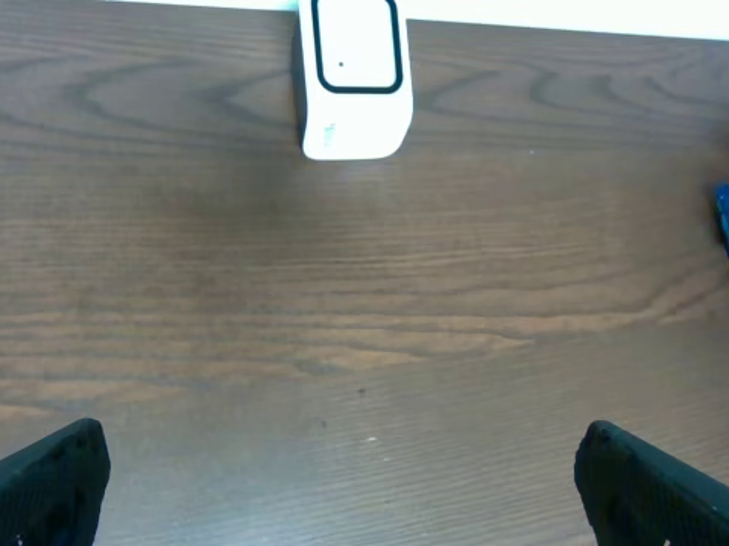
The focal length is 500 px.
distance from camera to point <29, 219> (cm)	34.7
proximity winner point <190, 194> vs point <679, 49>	point <190, 194>
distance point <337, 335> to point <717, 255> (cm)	42.1
